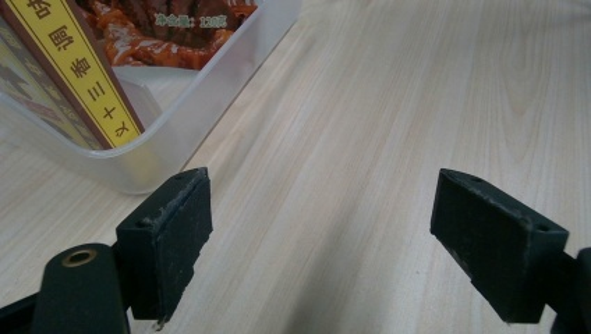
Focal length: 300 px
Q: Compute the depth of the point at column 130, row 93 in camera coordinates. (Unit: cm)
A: 14.3 cm from the camera.
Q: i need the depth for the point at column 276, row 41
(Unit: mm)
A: 240 mm, roughly.
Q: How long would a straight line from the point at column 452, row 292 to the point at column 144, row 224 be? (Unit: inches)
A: Just about 5.7 in.
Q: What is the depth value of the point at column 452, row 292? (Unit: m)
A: I'd say 0.147 m.
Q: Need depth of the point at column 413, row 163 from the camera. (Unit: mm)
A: Looks like 187 mm.
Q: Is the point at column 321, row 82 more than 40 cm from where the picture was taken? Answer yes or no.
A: no
